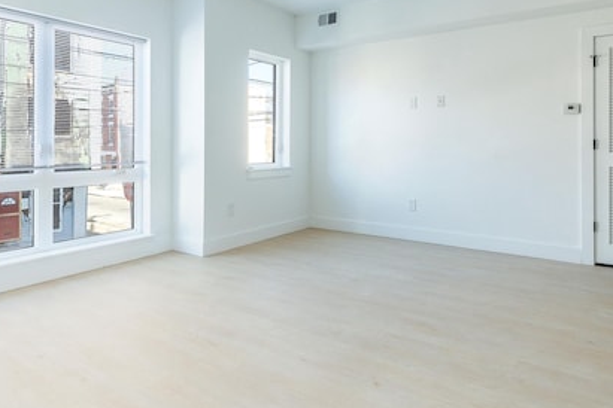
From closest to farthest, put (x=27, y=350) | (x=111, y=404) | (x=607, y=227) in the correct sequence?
1. (x=111, y=404)
2. (x=27, y=350)
3. (x=607, y=227)

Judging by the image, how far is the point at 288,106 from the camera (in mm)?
5642

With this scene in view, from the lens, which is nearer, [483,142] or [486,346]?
[486,346]

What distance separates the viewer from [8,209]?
11.5ft

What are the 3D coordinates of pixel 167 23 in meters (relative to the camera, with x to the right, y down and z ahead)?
(-1.48, -1.94, 4.43)

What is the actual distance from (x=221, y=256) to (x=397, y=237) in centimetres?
218

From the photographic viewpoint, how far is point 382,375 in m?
2.27

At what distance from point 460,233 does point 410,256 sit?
2.70 feet

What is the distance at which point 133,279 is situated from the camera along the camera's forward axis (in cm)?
375

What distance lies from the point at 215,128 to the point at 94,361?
271cm

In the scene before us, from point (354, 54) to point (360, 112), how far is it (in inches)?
29.8

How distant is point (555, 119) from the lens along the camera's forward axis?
14.2 ft

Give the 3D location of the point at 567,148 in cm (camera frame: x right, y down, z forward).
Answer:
(254, -56, 430)

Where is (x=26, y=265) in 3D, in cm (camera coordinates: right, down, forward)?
(-226, 49, 351)

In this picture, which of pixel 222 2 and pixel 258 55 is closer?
pixel 222 2

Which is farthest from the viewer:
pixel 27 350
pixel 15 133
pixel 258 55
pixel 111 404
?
pixel 258 55

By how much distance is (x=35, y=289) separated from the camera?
11.3 ft

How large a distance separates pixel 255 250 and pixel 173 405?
281 cm

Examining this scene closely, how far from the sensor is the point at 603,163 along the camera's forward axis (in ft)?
13.7

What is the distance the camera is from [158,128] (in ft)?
14.7

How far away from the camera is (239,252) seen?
4.69 m

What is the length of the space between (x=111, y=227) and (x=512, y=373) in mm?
3621

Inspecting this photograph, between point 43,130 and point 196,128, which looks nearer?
point 43,130
